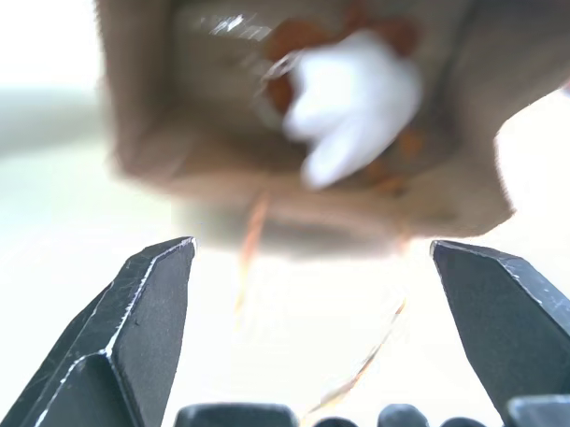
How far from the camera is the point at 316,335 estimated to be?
0.538 ft

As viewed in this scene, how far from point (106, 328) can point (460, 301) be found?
0.258 feet

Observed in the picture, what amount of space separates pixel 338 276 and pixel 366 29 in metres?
0.14

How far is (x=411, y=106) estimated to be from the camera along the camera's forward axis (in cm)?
21.2

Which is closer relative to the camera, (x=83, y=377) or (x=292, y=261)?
(x=83, y=377)

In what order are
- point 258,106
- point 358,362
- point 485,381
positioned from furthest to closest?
1. point 258,106
2. point 358,362
3. point 485,381

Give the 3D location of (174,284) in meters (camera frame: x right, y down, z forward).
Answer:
(-0.026, 0.017, 0.086)

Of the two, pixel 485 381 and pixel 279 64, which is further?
pixel 279 64

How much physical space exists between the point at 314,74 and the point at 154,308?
16.3 centimetres

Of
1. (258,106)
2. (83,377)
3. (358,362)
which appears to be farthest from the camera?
(258,106)

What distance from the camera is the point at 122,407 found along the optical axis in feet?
0.20

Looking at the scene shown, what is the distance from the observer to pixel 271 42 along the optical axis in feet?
0.69

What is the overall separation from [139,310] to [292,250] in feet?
0.41

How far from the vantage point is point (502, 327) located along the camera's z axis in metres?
0.07

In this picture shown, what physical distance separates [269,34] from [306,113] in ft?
0.18

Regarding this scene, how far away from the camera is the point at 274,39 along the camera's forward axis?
0.690 ft

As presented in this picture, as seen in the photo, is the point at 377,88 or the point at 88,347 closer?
the point at 88,347

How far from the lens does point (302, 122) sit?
19.9 centimetres

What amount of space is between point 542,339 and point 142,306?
0.234 ft

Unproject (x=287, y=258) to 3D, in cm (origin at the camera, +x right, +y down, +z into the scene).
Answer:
(0.1, 2.2, 18.4)

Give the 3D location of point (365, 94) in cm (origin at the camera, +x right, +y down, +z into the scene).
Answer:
(4.4, -6.4, 19.9)

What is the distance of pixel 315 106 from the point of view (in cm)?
19.7

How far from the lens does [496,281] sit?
0.08 meters
